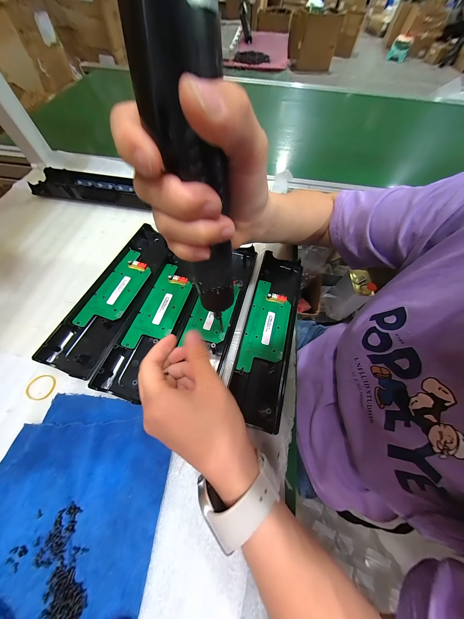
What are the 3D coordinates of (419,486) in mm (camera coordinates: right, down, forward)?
(166, 156, 173)

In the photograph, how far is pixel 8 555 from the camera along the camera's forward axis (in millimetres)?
167

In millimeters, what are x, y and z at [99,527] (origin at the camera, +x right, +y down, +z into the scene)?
(-121, 199, 179)

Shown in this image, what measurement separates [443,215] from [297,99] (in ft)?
2.528

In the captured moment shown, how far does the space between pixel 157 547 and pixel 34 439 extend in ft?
0.518

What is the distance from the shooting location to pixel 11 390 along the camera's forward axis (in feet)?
0.751

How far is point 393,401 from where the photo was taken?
215mm

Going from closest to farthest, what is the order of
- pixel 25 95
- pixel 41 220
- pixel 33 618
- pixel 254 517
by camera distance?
pixel 254 517
pixel 33 618
pixel 41 220
pixel 25 95

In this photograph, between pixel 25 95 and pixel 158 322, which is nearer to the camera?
pixel 158 322

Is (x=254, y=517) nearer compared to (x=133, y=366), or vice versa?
(x=254, y=517)

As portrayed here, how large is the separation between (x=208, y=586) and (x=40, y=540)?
15.2 cm

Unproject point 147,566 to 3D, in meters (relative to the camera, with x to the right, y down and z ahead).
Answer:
(-0.074, 0.225, 0.172)

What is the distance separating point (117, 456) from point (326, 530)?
30.55 inches

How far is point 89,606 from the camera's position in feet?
0.517

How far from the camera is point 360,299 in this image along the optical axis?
958mm

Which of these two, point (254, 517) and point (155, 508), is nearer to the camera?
point (254, 517)

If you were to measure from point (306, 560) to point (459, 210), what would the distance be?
1.047 feet

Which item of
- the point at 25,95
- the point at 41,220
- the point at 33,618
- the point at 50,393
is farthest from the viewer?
the point at 25,95

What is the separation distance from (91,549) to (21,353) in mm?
226

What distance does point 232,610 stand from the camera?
16.3 centimetres

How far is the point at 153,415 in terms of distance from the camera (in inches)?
5.56

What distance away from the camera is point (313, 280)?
100.1 cm

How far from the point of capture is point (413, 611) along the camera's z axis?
160 mm
